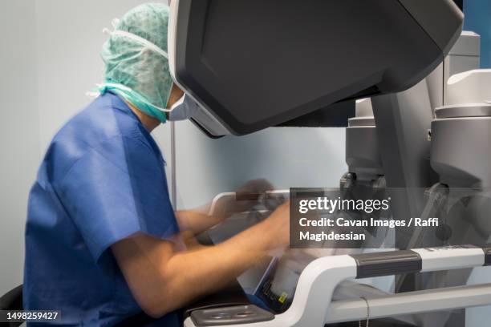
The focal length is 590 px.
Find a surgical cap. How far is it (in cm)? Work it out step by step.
Position in the image: (140, 54)
Edge pixels: (139, 6), (160, 114)
Size in the image = √((160 − 139)² + (114 − 6)²) = 110 px
Real size ≈ 24.5 cm
Distance from the camera = focal length × real size ÷ size in the image = 590 × 24.5 ÷ 110 = 131.4 cm
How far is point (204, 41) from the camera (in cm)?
96.4
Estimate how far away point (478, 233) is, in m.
1.309
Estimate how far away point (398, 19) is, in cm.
98.5
